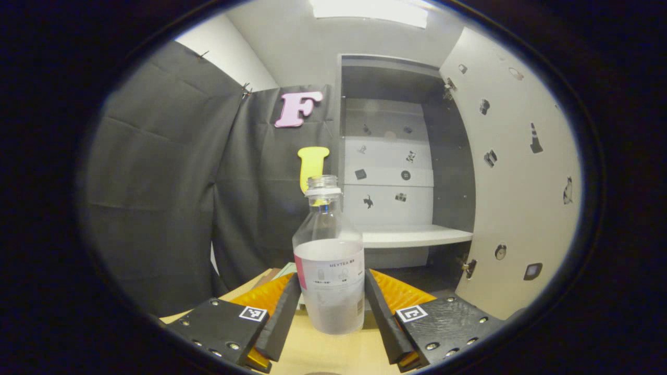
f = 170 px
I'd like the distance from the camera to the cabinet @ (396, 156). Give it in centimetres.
63.7 centimetres
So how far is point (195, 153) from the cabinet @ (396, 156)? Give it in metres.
1.052 metres
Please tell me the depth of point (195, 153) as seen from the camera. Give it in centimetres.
69.6 centimetres
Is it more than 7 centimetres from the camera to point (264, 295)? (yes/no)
yes
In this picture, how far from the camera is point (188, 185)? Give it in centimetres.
65.4 centimetres
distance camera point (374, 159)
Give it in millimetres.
647 millimetres
